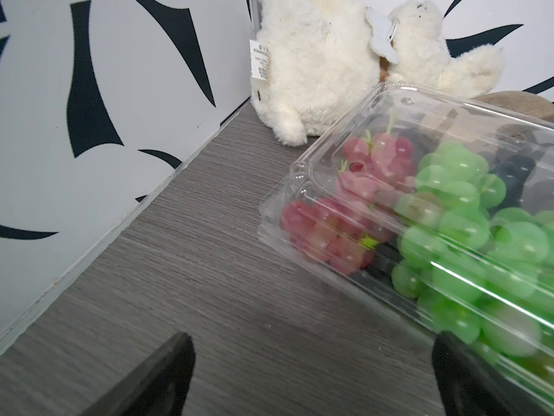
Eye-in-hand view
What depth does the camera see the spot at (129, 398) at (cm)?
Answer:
7.5cm
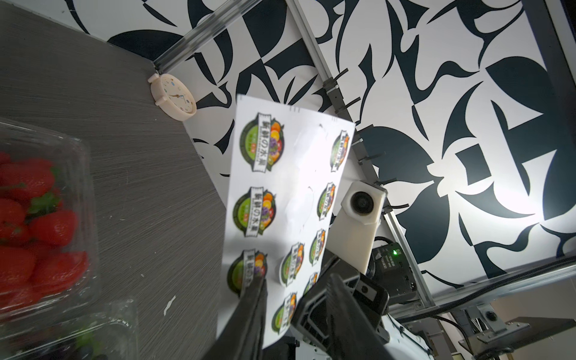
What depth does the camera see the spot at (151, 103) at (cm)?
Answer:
53.4cm
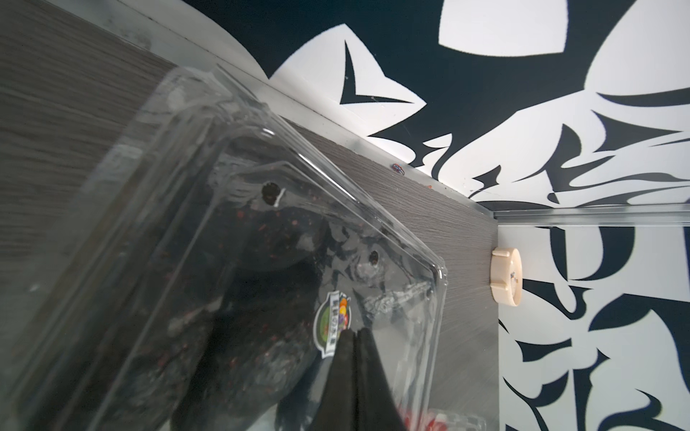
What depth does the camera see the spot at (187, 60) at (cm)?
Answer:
15.7cm
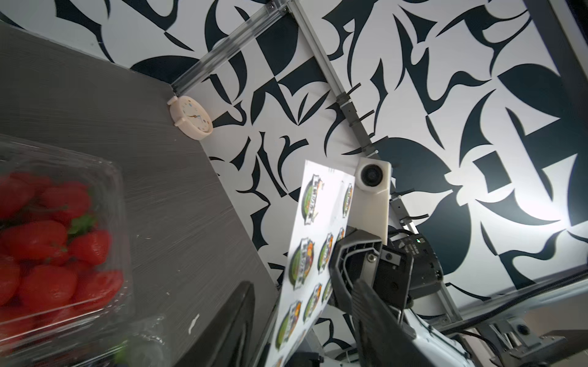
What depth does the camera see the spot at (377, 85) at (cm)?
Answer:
59.1cm
